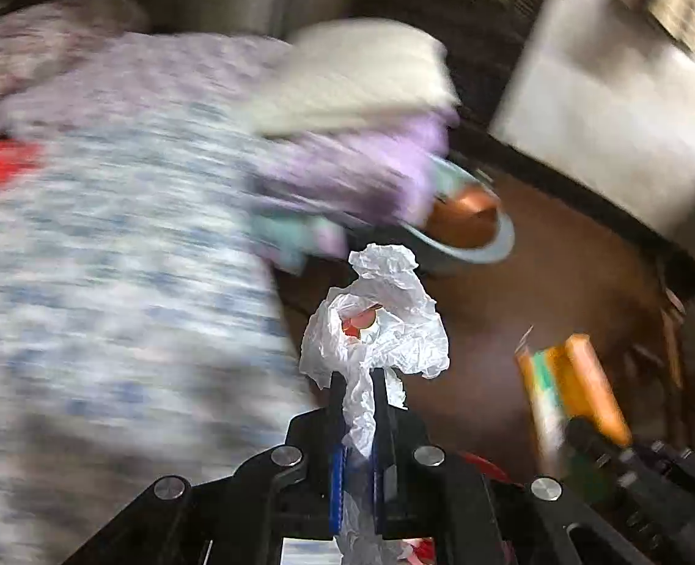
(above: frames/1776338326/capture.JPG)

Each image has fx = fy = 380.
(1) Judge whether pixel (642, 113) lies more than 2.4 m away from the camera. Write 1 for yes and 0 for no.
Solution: 0
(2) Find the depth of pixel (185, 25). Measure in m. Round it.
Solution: 1.33
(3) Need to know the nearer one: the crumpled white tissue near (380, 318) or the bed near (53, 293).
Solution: crumpled white tissue
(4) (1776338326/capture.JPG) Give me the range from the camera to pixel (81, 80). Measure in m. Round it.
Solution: 0.84
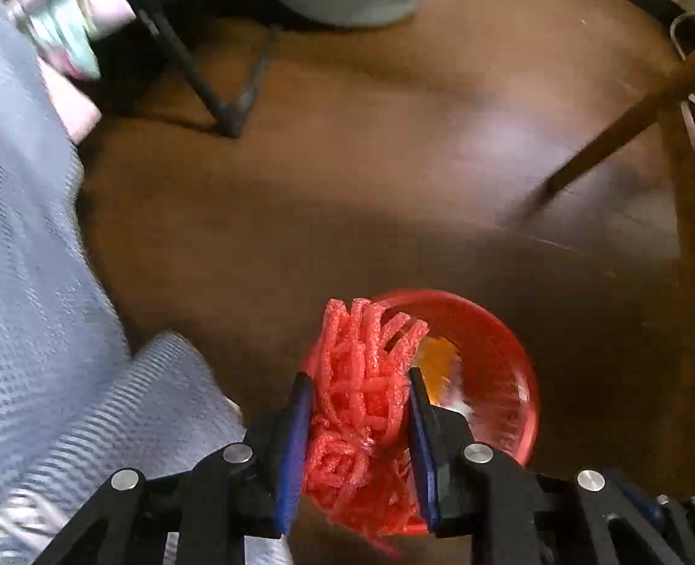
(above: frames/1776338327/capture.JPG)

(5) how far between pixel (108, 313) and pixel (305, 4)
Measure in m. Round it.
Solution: 0.56
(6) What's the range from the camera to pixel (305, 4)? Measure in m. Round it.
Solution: 0.51
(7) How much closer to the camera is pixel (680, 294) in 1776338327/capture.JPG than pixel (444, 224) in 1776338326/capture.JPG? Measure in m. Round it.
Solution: 0.33
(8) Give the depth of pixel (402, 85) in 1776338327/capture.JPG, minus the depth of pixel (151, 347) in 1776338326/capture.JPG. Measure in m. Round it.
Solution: 0.35
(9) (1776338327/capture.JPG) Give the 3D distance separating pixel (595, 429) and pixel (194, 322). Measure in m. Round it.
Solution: 0.63
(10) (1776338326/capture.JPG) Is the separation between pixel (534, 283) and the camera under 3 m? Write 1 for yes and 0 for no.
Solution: 1
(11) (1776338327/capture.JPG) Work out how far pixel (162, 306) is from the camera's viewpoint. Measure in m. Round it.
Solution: 0.47
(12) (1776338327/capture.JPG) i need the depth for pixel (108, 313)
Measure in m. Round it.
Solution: 0.30
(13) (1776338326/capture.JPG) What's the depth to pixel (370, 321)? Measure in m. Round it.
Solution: 0.14
